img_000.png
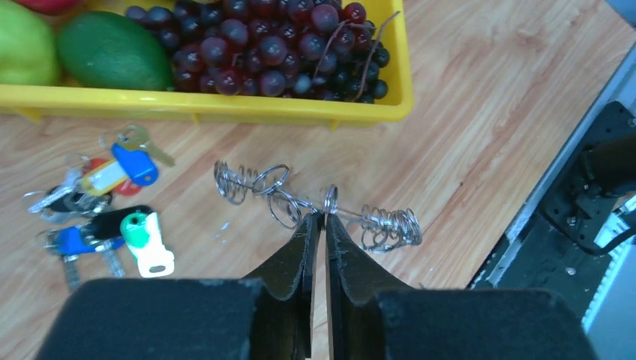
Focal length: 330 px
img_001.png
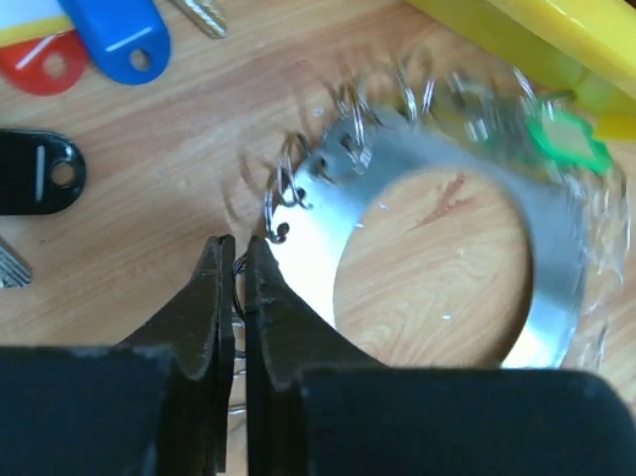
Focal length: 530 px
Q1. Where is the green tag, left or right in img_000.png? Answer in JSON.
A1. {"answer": "left"}

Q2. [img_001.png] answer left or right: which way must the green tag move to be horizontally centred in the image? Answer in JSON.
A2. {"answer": "left"}

